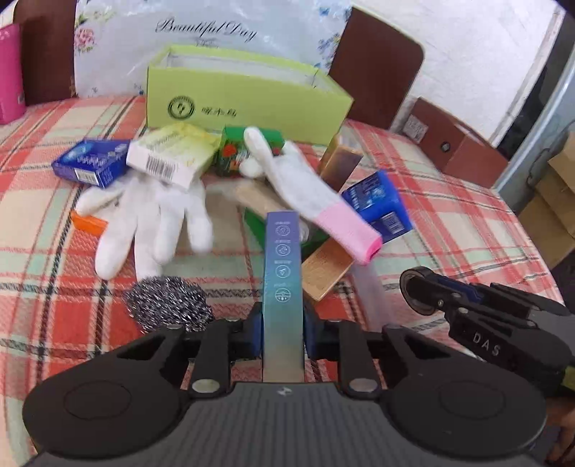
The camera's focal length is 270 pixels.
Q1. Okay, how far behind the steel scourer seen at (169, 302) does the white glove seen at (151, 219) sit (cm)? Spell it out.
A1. Five centimetres.

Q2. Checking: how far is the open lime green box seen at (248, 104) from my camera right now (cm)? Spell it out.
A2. Thirty-one centimetres.

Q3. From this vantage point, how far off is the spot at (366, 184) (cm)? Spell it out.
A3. Twenty-six centimetres.

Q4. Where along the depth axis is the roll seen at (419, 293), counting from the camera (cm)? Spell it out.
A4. Twenty centimetres.

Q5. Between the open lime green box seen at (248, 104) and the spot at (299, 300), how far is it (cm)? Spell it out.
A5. Twenty-eight centimetres.

